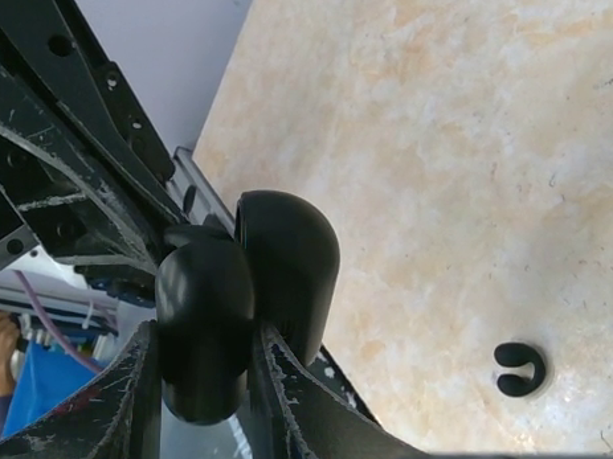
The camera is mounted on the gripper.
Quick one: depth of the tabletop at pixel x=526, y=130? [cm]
about 33.6 centimeters
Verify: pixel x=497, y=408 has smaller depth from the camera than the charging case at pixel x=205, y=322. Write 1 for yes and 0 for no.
0
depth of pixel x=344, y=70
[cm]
about 50.6 centimeters
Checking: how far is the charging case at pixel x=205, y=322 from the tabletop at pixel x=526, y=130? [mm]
about 268 millimeters
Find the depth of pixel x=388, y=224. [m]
about 0.413 meters
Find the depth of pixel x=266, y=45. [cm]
about 65.6 centimeters
